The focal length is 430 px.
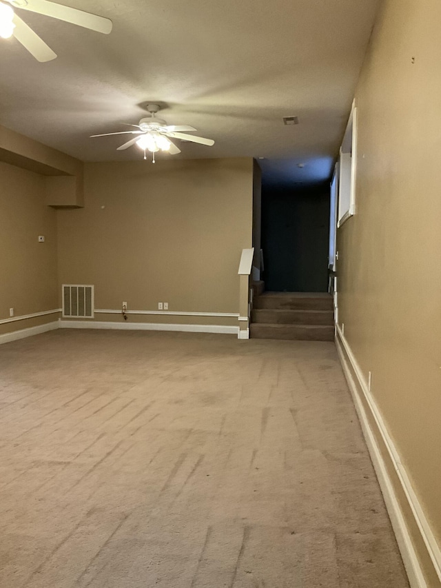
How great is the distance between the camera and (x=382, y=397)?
2.37 m

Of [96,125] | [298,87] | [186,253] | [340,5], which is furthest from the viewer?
[186,253]

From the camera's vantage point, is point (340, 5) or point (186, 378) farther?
point (186, 378)

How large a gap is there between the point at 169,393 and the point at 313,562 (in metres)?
2.20

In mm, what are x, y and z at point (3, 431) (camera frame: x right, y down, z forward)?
(-1450, 919, 2848)

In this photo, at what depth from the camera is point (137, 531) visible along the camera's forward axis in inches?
71.8

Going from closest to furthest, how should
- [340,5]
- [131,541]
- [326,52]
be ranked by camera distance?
[131,541]
[340,5]
[326,52]

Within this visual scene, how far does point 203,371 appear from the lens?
4.39m

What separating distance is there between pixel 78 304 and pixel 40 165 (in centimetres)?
232

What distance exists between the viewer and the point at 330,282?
7.35m

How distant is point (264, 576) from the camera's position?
5.14ft

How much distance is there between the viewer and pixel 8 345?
567cm

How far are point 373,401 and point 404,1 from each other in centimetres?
213

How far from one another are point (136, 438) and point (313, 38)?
309 centimetres

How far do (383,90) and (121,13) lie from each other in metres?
1.77

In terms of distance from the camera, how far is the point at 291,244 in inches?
393

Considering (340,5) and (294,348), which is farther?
(294,348)

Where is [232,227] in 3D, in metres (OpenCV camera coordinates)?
(0.19, -1.04, 6.70)

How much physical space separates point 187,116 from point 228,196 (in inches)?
79.1

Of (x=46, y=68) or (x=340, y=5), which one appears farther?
(x=46, y=68)

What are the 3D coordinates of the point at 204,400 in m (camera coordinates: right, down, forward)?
(-0.13, 0.87, 3.50)

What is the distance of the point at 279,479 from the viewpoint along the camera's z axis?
7.40ft

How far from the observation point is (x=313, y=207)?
986cm
